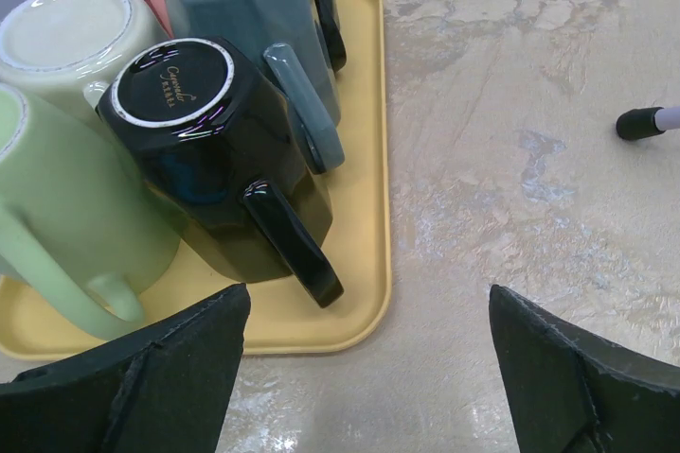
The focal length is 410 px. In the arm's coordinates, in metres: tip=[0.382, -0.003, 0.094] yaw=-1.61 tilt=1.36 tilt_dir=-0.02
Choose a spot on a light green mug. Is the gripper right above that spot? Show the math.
Light green mug: at (48, 208)
Going straight down, the gripper lands at: (382, 349)
Offset right in the picture ~ -0.136 m
Offset up in the picture ~ 0.039 m
Picture right, in the arm's axes = (cos(yaw), sin(yaw)) = (cos(-1.61), sin(-1.61)) = (-0.039, -0.999)
Picture up, in the arm's axes = (-sin(yaw), cos(yaw)) = (0.999, -0.039)
Move = offset right * picture right + offset up * picture up = -0.136 * (-0.039, -0.999) + 0.039 * (0.999, -0.039) = (0.044, 0.134) m
Goal = tip + move = (0.382, -0.003) + (0.044, 0.134) = (0.426, 0.131) m
Distance to move = sqrt(0.044**2 + 0.134**2) = 0.141 m
Lined up (within 0.02 m)? 0.141 >= 0.02, so no
